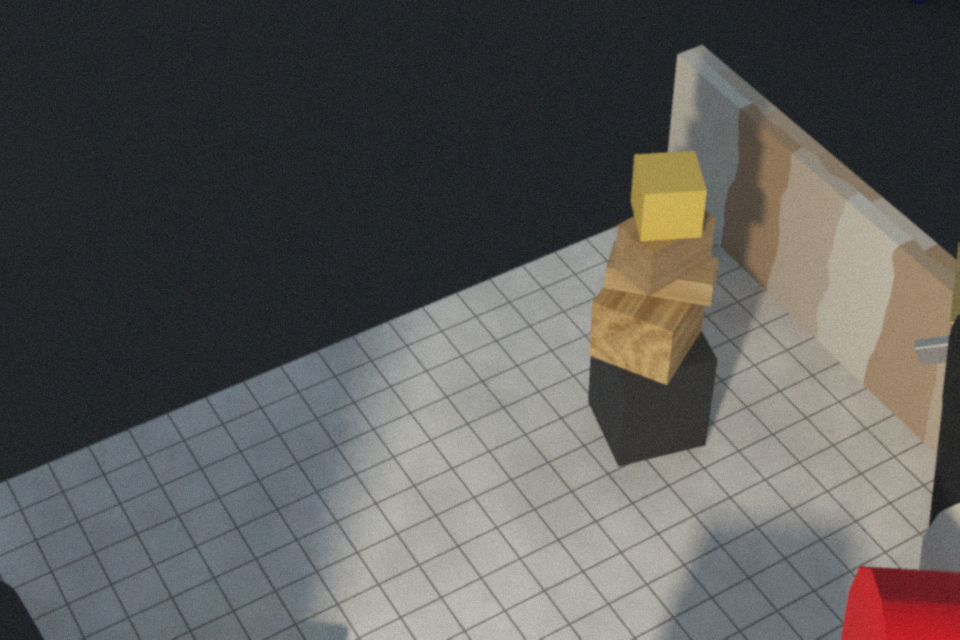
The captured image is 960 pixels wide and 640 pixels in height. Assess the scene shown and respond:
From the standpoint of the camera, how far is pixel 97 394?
2.159 metres

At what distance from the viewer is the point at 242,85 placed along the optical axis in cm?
264.1

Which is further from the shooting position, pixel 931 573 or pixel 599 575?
pixel 599 575

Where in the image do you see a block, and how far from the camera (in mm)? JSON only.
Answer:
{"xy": [660, 255], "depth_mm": 850}

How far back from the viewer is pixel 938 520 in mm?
597

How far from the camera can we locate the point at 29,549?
91.8 cm

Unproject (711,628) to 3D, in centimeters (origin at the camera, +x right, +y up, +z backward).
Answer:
(12.7, -16.9, -87.6)

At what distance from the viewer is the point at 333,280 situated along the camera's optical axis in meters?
2.311

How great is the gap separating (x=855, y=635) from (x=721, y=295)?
0.500 metres

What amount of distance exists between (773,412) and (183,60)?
6.236 feet

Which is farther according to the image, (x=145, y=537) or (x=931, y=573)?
(x=145, y=537)

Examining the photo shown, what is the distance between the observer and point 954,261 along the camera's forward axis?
2.976ft

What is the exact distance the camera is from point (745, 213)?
1049mm

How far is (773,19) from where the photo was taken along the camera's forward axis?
2.761 metres

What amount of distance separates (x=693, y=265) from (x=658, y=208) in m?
0.056

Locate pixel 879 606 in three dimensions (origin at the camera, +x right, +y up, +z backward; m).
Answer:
(0.134, -0.096, -0.536)

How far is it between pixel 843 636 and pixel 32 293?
6.144 ft

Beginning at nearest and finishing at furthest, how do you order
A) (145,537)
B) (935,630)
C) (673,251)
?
1. (935,630)
2. (673,251)
3. (145,537)
